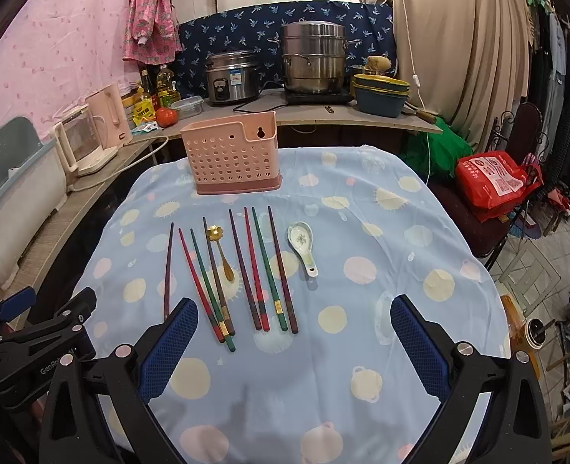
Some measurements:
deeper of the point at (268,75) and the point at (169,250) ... point at (268,75)
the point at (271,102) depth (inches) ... 37.2
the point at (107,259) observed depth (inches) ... 14.4
